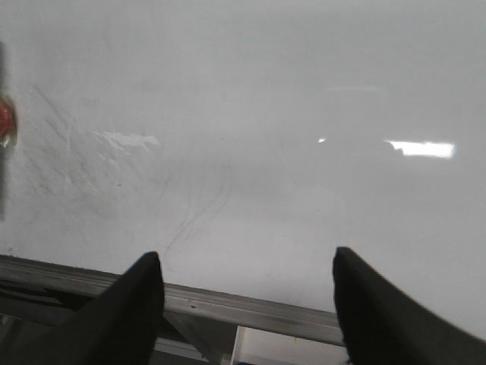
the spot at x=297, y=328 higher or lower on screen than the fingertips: Lower.
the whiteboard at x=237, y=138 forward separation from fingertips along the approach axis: 13 centimeters.
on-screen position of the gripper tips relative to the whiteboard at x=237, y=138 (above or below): Below.
